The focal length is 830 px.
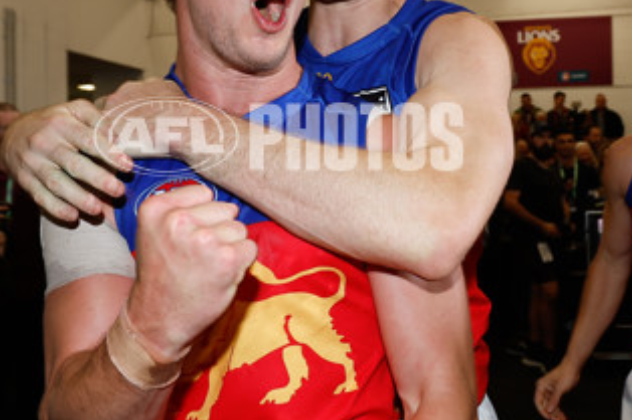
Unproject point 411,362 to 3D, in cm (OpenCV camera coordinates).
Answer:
(15, 23, 129)

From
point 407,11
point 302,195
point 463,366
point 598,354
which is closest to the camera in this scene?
point 302,195

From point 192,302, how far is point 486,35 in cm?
86

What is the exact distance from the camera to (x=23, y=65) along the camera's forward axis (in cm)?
996

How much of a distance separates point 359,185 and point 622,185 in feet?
7.64

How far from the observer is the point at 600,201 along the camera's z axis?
26.0ft

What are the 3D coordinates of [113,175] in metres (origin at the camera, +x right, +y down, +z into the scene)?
(-0.30, -0.05, 1.20)

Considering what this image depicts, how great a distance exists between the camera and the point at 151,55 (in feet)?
45.0

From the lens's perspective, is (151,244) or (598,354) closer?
(151,244)

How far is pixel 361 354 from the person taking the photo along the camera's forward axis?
1.34m

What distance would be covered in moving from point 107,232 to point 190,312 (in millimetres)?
405

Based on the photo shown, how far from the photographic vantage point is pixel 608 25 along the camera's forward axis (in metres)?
13.9

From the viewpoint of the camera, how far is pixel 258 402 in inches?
50.0

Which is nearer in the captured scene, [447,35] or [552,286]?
[447,35]

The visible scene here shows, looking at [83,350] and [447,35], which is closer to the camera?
[83,350]

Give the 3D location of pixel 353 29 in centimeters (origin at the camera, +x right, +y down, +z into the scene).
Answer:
(9, -44, 197)

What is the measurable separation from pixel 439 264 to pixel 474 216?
0.28ft

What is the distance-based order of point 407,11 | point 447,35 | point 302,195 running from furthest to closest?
1. point 407,11
2. point 447,35
3. point 302,195

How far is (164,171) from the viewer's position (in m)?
1.35

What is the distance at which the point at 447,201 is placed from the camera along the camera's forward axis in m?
1.12

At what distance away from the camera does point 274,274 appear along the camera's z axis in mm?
1309

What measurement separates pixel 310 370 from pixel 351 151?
0.36 metres

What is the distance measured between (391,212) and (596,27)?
45.9 feet
